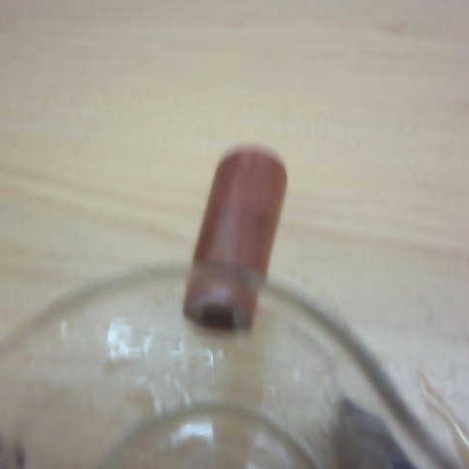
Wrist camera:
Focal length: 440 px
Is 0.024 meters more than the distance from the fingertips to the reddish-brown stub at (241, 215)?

No

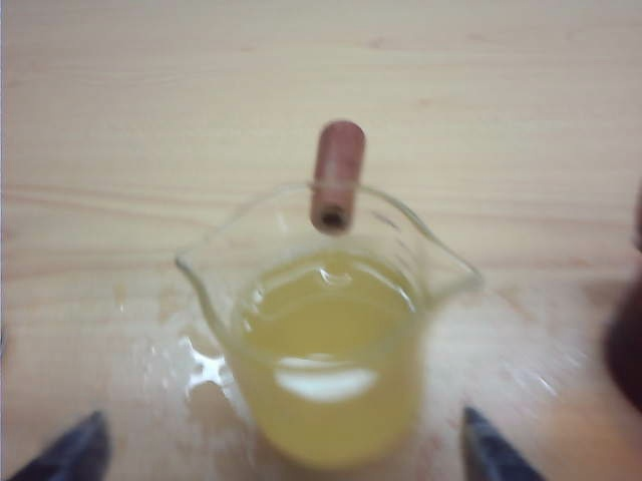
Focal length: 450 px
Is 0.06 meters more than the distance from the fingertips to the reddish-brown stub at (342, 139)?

No

